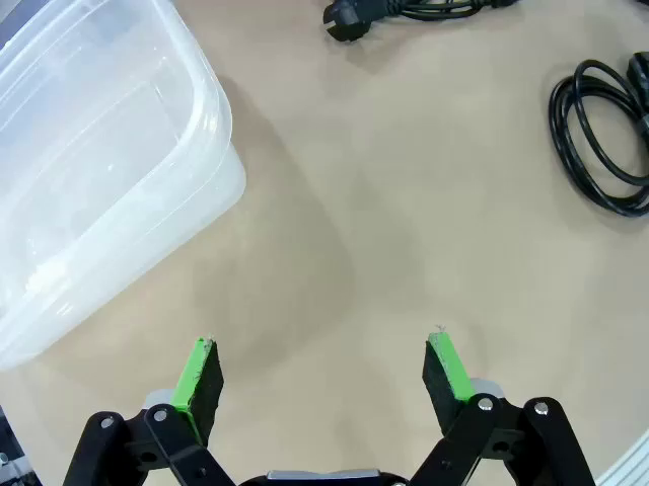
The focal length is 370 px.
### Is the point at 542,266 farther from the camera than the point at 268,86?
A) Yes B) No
B

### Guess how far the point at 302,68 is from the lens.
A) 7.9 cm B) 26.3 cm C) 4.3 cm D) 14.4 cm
B

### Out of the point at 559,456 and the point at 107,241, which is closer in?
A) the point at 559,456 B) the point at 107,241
A

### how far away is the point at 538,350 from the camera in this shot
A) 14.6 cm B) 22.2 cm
B

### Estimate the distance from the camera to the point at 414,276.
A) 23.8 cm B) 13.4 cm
A

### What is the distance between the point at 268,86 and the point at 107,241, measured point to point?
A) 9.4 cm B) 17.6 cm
B

